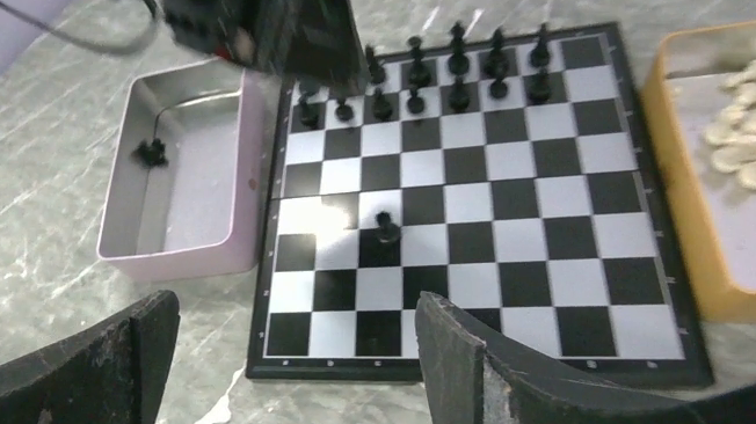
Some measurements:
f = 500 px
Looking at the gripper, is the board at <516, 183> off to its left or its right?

right

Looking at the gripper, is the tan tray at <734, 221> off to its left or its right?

right

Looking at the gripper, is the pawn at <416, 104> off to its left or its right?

right

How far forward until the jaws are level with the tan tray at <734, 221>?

roughly 13.7 cm

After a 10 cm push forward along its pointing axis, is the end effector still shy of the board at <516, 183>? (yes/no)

yes

